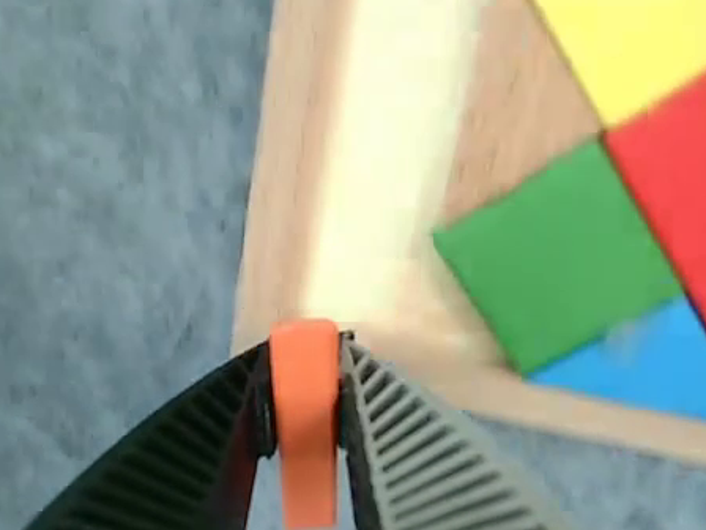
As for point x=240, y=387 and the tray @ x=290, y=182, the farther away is the tray @ x=290, y=182.
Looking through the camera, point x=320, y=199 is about 14.7 centimeters away.
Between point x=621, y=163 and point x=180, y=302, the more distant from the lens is point x=180, y=302.
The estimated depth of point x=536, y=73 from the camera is 13.1 centimeters.
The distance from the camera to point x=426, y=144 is 14.1 centimeters.
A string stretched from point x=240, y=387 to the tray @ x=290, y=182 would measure 4.7 centimeters.
